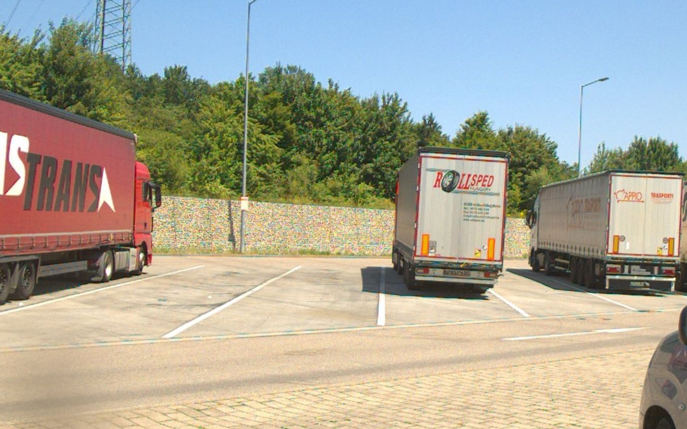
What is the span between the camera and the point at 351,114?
59844 millimetres

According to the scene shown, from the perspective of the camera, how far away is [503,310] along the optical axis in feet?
76.8

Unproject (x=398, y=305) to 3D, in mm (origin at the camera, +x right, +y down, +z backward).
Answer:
(1368, 2137, -23415)

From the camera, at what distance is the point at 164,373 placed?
36.5 ft

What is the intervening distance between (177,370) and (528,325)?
9.61 meters

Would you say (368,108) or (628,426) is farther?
(368,108)

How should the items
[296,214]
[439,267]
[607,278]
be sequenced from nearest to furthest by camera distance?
[439,267] < [607,278] < [296,214]

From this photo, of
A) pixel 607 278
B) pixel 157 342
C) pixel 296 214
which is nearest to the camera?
pixel 157 342

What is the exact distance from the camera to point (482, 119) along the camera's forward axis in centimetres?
7003

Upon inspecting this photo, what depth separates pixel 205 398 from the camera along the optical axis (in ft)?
30.0

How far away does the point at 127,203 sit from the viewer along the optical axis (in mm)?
27920

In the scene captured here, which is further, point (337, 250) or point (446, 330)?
point (337, 250)

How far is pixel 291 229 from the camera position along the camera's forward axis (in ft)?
168

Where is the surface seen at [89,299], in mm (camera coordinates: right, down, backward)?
(-5647, 1802, -21605)

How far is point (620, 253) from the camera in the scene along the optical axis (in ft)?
103

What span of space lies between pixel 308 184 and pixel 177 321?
1484 inches

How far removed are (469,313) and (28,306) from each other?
9641 millimetres

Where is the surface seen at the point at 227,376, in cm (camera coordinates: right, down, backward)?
(-129, 174, -1072)

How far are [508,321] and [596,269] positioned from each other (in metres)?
14.0

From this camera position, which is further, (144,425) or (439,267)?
(439,267)

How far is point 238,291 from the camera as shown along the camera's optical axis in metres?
25.2

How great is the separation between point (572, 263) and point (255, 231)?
18380 millimetres

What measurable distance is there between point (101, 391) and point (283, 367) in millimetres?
2626
